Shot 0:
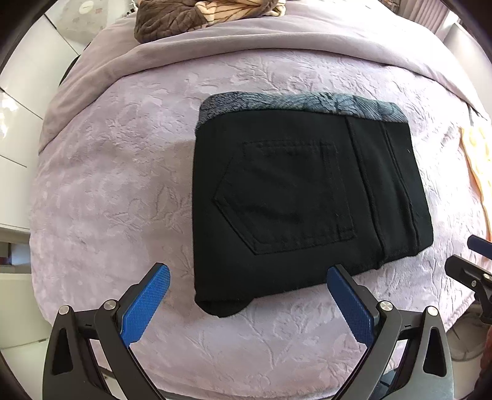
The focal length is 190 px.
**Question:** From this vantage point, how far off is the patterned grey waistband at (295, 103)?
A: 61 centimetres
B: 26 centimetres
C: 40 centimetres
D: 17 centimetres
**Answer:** D: 17 centimetres

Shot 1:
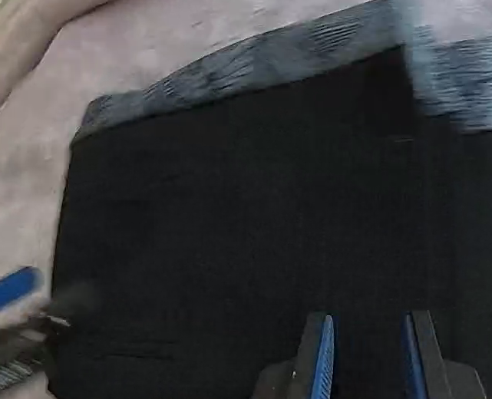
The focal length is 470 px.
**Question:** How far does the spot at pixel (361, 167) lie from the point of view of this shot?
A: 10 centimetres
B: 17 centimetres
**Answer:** B: 17 centimetres

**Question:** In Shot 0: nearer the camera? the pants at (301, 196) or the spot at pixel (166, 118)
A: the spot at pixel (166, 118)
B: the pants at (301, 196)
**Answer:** B: the pants at (301, 196)

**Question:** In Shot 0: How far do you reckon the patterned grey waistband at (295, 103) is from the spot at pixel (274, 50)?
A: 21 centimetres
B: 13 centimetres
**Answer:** A: 21 centimetres

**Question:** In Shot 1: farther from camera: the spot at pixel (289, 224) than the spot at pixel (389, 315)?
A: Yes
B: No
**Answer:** A: Yes

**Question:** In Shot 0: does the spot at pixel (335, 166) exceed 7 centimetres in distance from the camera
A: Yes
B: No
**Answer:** A: Yes

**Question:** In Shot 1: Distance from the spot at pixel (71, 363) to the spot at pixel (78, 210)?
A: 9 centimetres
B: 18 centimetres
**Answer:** A: 9 centimetres

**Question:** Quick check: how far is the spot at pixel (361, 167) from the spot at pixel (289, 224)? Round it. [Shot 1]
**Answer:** 4 centimetres

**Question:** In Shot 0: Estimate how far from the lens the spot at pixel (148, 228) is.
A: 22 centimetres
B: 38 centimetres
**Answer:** A: 22 centimetres

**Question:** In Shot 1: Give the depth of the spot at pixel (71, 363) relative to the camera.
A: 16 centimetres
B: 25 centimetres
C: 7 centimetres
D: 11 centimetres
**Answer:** B: 25 centimetres

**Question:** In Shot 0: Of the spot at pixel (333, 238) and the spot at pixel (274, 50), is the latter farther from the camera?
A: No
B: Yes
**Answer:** B: Yes

